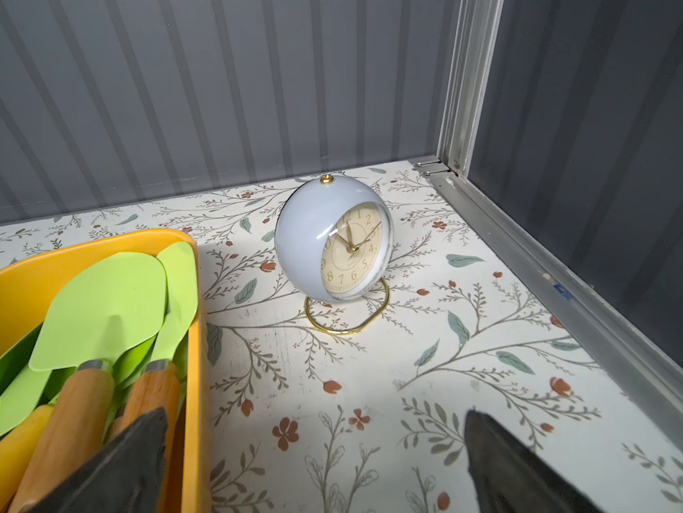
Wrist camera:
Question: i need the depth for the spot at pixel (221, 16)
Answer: Looking through the camera, the spot at pixel (221, 16) is about 36.2 centimetres away.

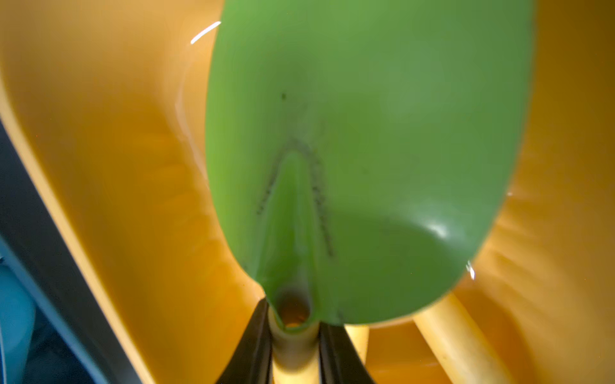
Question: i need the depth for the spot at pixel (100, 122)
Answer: Looking through the camera, the spot at pixel (100, 122) is about 8.7 centimetres away.

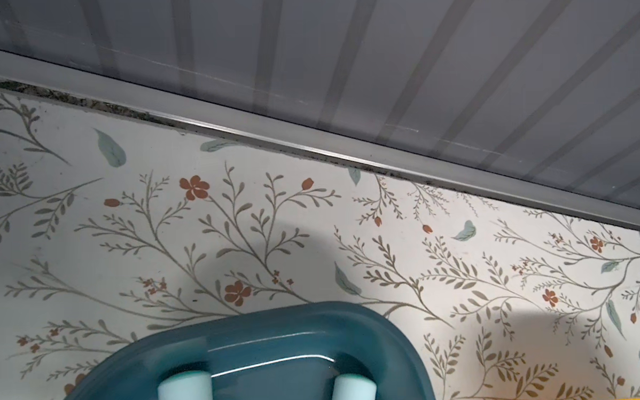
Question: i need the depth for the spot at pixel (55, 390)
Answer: Looking through the camera, the spot at pixel (55, 390) is about 19.1 centimetres away.

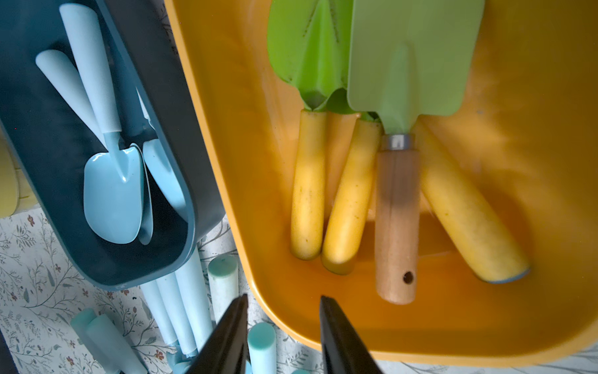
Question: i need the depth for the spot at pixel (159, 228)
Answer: Looking through the camera, the spot at pixel (159, 228) is about 21.9 centimetres away.

